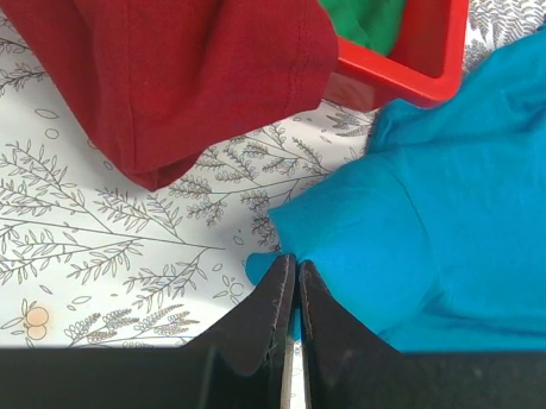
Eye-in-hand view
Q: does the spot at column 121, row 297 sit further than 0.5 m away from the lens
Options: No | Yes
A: No
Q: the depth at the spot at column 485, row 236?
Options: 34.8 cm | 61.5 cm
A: 34.8 cm
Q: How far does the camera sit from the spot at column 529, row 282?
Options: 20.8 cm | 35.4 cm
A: 35.4 cm
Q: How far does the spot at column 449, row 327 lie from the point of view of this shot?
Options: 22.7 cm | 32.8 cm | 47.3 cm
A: 32.8 cm
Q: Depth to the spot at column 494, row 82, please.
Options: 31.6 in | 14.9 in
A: 14.9 in
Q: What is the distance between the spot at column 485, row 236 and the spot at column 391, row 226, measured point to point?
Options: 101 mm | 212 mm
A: 101 mm
